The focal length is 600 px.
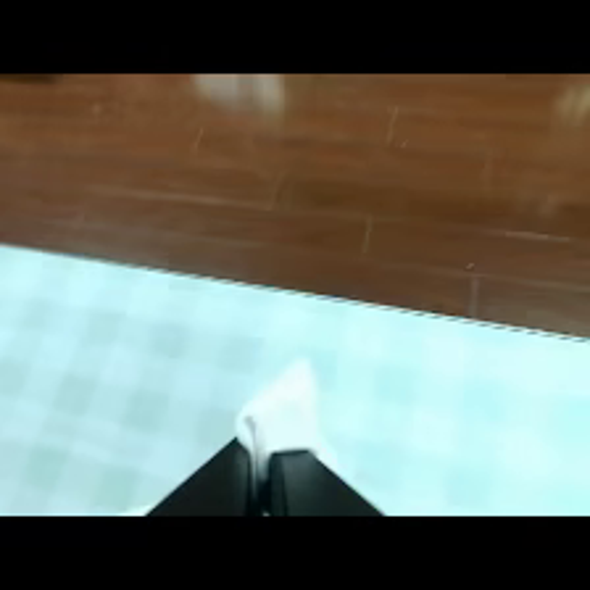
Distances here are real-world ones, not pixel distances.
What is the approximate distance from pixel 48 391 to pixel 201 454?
182 mm

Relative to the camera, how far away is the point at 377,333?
0.595 m

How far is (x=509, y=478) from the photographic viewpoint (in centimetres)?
51.4

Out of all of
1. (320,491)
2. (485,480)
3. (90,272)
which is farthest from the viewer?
(90,272)

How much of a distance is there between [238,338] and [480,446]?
0.821 feet

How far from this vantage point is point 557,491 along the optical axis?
0.502 meters

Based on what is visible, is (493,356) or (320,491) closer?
(320,491)

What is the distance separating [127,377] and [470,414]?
33.2 cm

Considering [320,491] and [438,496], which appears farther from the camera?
[438,496]

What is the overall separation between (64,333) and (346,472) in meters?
0.335

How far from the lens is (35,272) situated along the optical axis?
697 mm

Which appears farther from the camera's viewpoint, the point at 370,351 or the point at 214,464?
the point at 370,351

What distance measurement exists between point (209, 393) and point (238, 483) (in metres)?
0.446

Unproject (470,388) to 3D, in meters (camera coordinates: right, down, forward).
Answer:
(0.196, 0.055, 0.554)

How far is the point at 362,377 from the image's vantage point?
0.577m

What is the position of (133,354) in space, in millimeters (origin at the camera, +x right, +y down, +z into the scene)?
(-128, 27, 626)

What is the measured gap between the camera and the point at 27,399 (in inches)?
24.66

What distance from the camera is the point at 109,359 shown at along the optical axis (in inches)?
24.73

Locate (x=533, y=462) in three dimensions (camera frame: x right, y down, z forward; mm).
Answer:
(236, 114, 515)

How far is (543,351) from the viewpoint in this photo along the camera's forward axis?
0.552 m

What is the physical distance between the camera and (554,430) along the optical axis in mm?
521

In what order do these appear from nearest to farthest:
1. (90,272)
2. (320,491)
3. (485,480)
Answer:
(320,491), (485,480), (90,272)

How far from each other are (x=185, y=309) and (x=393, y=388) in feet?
0.757
